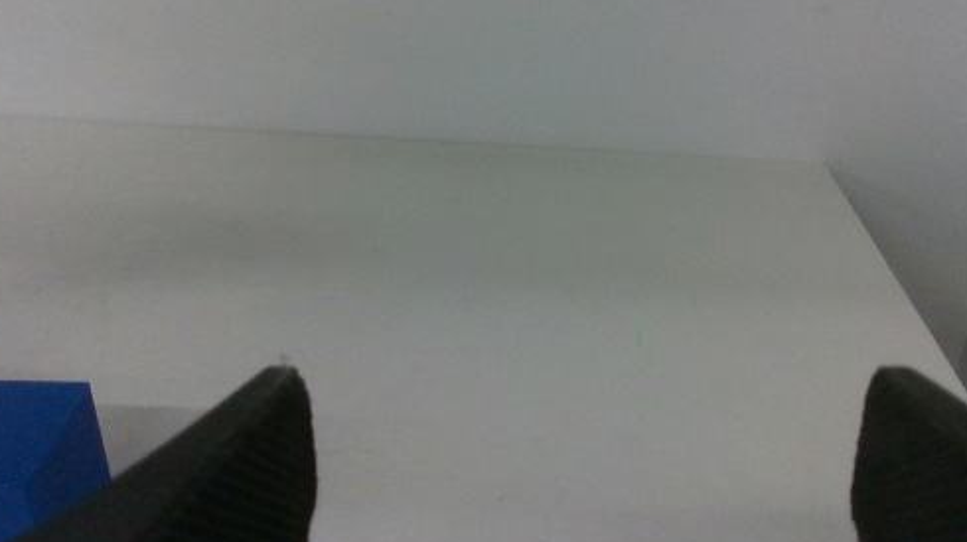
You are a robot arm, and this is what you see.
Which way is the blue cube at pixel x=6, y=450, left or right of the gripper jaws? Confirmed: left.
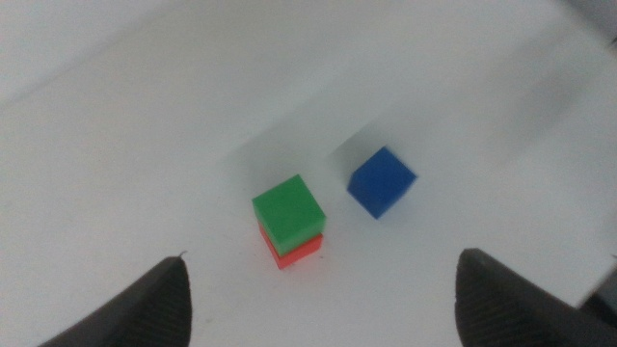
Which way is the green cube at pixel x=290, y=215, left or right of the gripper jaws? Confirmed: left.
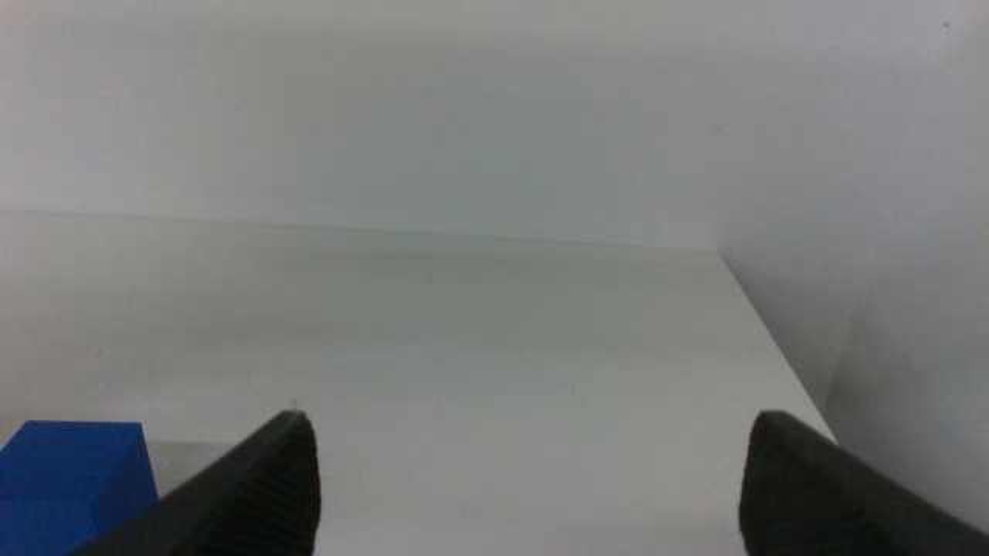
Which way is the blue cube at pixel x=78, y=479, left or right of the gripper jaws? Confirmed: left.
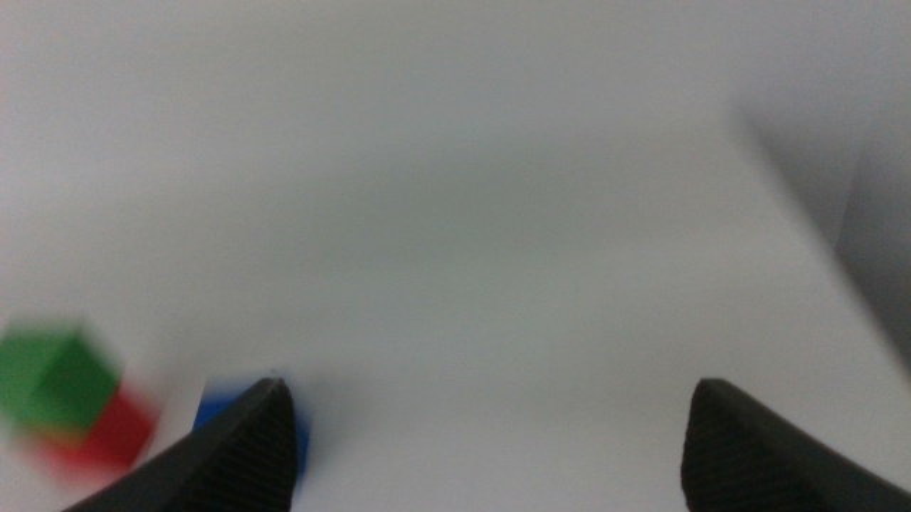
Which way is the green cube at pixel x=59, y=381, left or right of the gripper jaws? Confirmed: left.
